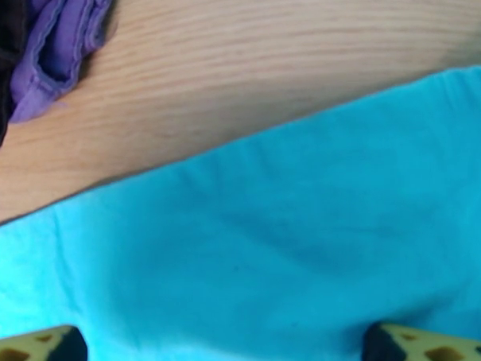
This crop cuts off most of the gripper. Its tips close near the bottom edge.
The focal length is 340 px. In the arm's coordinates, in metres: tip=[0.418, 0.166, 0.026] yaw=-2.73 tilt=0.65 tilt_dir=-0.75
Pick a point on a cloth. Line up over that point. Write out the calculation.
Cloth: at (223, 277)
Spot straight below the gripper: (245, 335)
Gap right in the image ≈ -0.008 m
Gap up in the image ≈ 0.020 m
Image right, in the arm's axes = (cos(yaw), sin(yaw)) = (cos(-2.73), sin(-2.73)) = (-0.916, -0.400)
Image up, in the arm's axes = (-sin(yaw), cos(yaw)) = (0.400, -0.916)
Move = gap right × image right + gap up × image up = -0.008 × (-0.916, -0.400) + 0.020 × (0.400, -0.916) = (0.015, -0.015) m
Target = tip + move = (0.418, 0.166) + (0.015, -0.015) = (0.433, 0.151) m
Distance to move = √(0.015² + (-0.015)²) = 0.021 m
Lined up before moving (within 0.02 m)? 0.021 ≥ 0.02, so no
